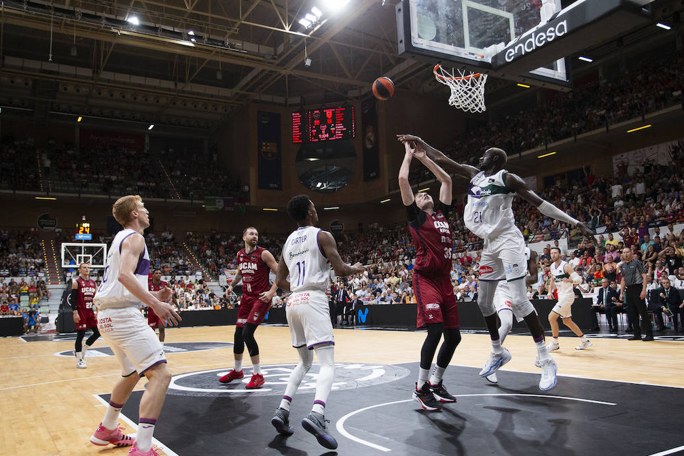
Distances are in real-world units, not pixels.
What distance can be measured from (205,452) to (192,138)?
3759 cm

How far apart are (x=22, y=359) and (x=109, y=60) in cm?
2309

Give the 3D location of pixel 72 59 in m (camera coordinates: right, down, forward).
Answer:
(-14.40, -9.03, 30.09)

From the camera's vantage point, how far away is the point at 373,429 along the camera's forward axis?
4394 millimetres

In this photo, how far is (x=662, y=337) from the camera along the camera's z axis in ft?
35.8

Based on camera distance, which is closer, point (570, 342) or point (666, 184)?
point (570, 342)

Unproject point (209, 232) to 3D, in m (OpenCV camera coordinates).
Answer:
(-8.81, 0.27, 37.14)

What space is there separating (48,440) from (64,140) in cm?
3499

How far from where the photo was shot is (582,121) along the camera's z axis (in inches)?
917

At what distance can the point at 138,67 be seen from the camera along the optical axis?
3097 centimetres

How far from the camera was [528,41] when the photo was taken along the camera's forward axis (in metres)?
7.33

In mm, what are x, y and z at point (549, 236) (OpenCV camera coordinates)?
(7993, 313, 20594)

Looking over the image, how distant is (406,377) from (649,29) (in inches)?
860

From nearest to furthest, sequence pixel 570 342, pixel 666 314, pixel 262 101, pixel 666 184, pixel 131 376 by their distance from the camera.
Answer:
pixel 131 376 < pixel 570 342 < pixel 666 314 < pixel 666 184 < pixel 262 101

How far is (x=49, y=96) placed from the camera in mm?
31552

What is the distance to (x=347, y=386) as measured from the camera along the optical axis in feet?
21.0

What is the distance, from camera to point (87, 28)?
2277cm

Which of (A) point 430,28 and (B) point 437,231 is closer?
(B) point 437,231

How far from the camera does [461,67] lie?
28.6 ft

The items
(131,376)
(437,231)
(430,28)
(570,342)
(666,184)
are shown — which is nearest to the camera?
(131,376)

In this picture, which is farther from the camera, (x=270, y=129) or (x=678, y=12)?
(x=270, y=129)

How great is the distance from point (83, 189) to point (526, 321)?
3166cm

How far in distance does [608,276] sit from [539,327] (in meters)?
8.64
